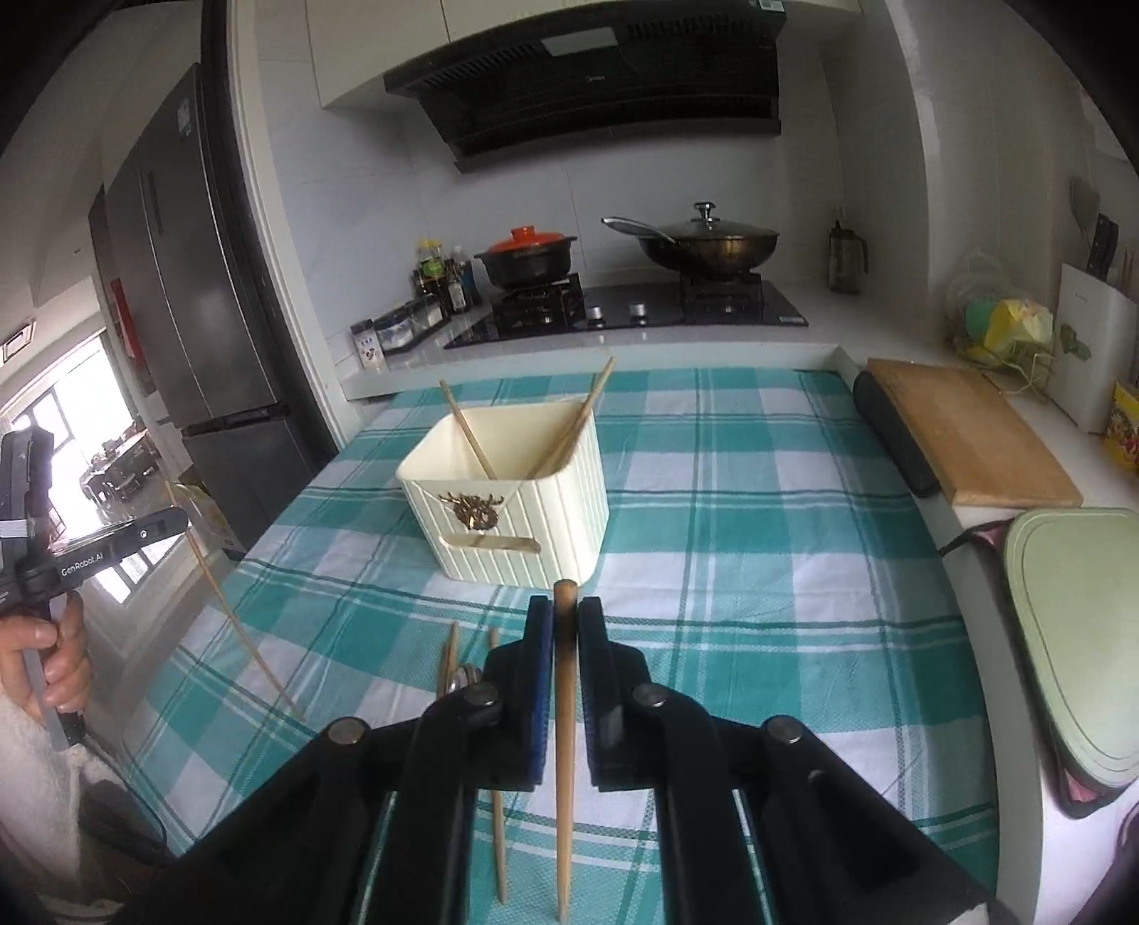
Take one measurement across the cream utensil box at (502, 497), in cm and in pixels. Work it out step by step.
Actual size ≈ 17.9 cm
Endpoints: (495, 406), (509, 585)
Apparent size = √((509 − 495)² + (585 − 406)²) = 180 px
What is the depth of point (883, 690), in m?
0.237
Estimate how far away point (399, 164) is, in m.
0.984
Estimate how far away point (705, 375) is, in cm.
67.5
